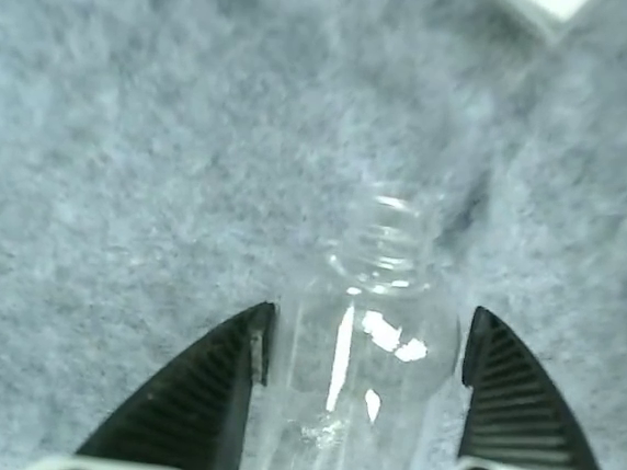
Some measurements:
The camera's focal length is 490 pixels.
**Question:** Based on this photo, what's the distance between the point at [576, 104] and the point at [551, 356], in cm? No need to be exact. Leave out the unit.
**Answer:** 7

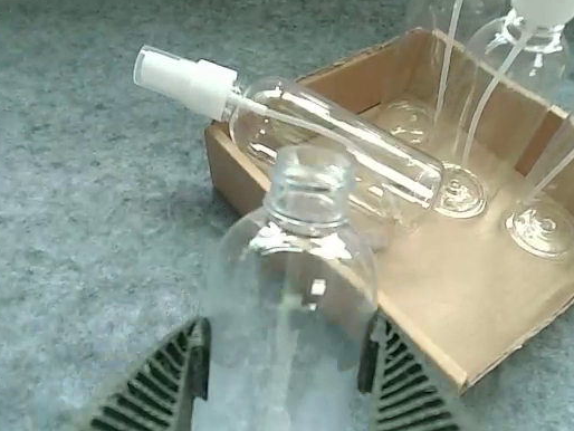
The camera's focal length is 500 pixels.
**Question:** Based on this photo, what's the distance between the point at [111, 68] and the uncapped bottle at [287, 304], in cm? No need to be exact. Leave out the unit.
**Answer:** 26

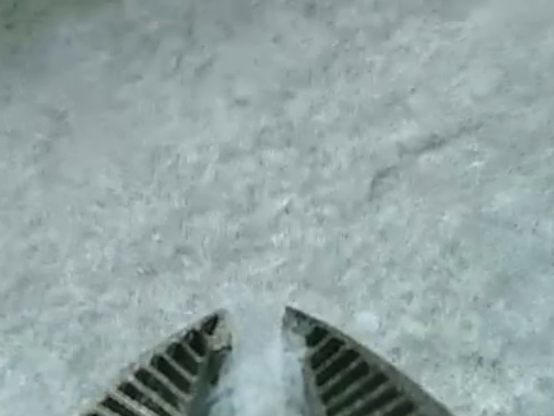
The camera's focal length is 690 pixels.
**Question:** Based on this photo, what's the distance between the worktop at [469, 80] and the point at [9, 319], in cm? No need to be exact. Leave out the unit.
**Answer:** 17

